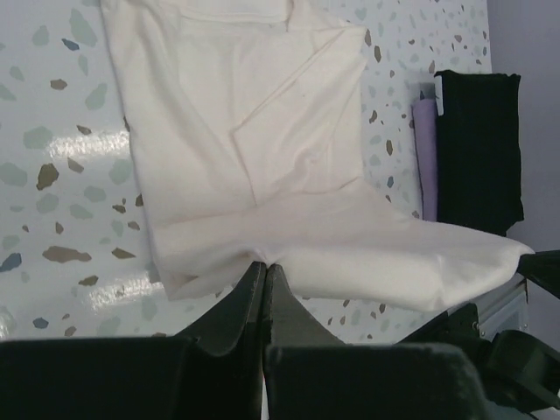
foreground pick, the spot at (322, 210) vs the spot at (506, 201): The spot at (322, 210)
the spot at (398, 179) range from camera: 0.463 m
distance camera to the spot at (237, 124): 0.330 m
the spot at (83, 62) → the spot at (237, 124) length: 0.133 m
direct distance the spot at (398, 179)–the spot at (506, 201): 0.210 m
